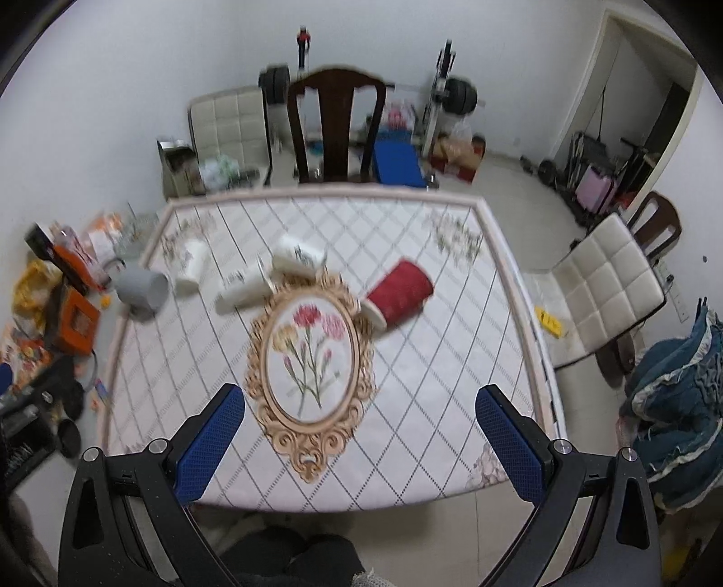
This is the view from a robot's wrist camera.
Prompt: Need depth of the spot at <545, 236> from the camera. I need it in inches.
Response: The spot at <545, 236> sits about 70.9 in away.

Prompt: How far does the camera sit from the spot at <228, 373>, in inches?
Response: The camera is 17.0 in from the spot at <228, 373>.

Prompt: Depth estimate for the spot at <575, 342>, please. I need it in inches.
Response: Estimated at 33.4 in.

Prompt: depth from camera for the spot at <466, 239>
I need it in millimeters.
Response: 635 mm.

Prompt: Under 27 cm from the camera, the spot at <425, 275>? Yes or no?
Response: no

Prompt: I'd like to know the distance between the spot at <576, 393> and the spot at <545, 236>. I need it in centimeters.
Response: Looks like 126.1 cm.

